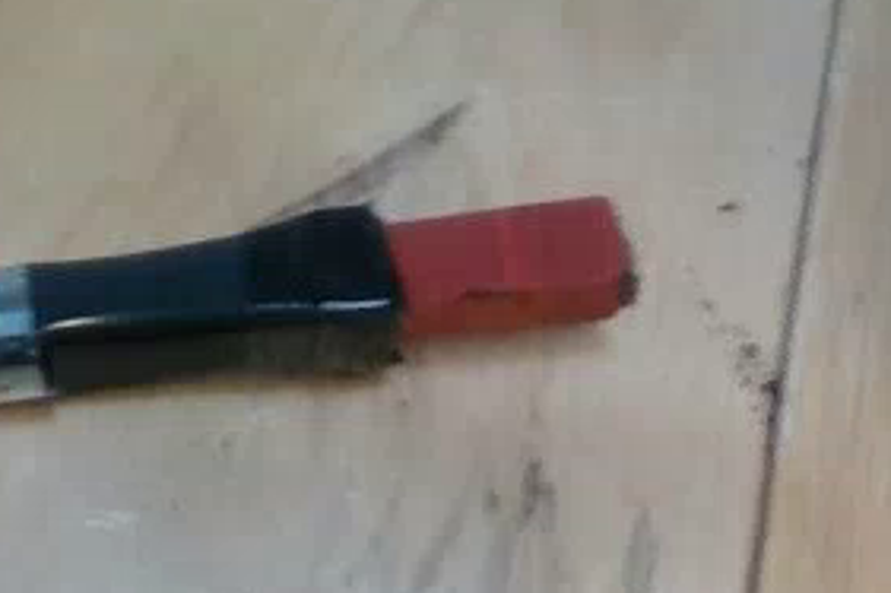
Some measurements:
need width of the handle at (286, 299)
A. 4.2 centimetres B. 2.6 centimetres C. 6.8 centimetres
B
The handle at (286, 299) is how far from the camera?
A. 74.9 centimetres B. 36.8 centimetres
B
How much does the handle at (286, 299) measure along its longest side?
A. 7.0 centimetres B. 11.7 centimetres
A
